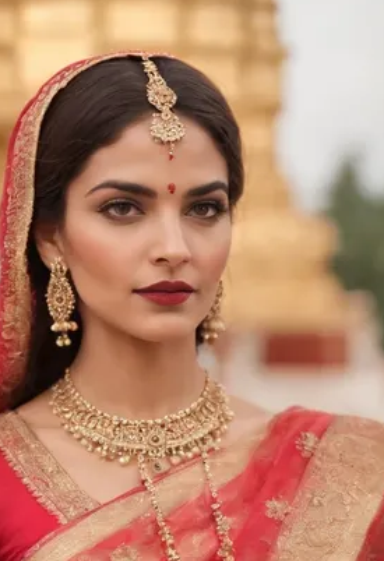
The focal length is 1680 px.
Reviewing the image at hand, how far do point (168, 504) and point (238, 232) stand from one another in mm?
11666

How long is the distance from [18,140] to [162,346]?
0.44 m

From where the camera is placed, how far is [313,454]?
302cm

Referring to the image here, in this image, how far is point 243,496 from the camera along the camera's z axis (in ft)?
9.58

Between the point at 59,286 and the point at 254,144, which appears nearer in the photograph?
the point at 59,286

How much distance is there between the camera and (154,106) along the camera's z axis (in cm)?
286

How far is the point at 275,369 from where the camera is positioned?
1406cm

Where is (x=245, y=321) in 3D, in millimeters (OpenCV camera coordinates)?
(455, 353, 14427)

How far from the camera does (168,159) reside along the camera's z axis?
9.25ft

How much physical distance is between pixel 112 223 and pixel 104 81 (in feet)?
0.83

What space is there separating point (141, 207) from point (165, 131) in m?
0.13

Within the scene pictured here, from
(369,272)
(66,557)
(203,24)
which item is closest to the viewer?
(66,557)

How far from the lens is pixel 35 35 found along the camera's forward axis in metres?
14.5

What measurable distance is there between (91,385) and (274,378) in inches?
426

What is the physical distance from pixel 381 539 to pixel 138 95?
88 cm

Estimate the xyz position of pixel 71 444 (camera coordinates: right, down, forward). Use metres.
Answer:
(-0.21, 0.29, 2.95)

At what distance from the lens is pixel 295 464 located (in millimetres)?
2996

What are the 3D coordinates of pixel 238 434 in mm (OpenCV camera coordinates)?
(83, 278, 3032)

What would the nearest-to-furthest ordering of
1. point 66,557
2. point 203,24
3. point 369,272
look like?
point 66,557
point 203,24
point 369,272

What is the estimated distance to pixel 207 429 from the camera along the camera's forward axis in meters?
2.99

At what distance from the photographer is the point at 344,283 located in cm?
3193

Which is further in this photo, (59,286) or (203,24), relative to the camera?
(203,24)
